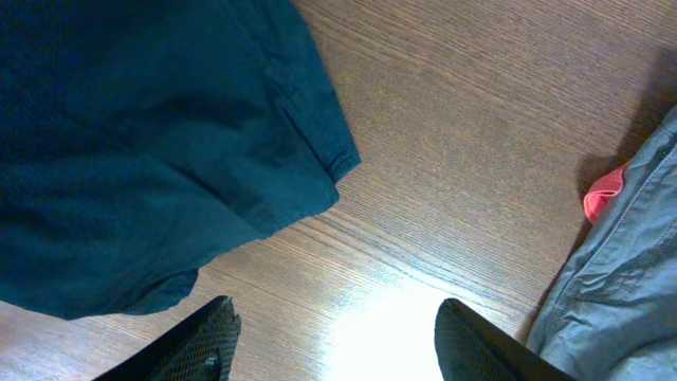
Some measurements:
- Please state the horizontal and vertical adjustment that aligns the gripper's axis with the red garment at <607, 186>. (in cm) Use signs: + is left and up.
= [-23.5, -4.9]
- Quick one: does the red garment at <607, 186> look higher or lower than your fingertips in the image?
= higher
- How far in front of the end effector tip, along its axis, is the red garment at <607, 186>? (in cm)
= 19.9
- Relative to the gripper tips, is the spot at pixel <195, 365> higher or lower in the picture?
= lower
